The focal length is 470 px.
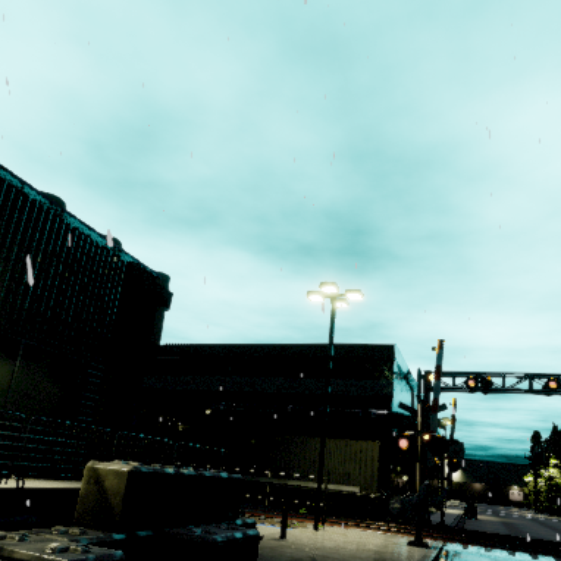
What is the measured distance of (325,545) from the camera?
13.2 m

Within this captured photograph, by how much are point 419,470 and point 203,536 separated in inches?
443

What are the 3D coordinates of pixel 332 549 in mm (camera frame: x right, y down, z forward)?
(1516, 7862, 12511)

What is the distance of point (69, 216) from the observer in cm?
972

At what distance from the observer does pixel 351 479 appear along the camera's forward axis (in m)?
23.4

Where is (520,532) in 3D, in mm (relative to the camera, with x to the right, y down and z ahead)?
(16676, 17659, 29741)

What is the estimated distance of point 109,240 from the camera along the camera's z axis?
2.53 metres

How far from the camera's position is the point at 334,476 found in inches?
937

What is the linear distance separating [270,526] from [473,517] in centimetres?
3063

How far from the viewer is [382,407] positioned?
2880 centimetres

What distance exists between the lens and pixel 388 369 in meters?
29.7

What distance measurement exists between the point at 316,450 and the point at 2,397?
19.3m

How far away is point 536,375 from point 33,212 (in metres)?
25.6

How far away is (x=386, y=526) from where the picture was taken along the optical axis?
19943 millimetres

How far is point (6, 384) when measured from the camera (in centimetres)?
841

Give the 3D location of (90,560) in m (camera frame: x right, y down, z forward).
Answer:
(-2.12, 3.16, 4.93)
